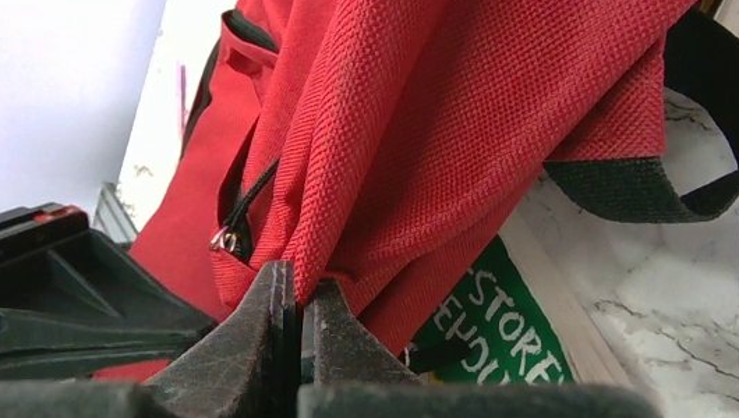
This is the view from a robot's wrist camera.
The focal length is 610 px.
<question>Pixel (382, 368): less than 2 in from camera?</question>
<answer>No</answer>
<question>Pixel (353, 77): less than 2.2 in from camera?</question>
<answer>No</answer>
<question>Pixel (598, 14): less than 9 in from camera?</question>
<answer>Yes</answer>
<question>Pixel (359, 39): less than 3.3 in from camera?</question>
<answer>No</answer>
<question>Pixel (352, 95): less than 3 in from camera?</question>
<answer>No</answer>
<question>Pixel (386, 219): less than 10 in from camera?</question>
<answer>Yes</answer>
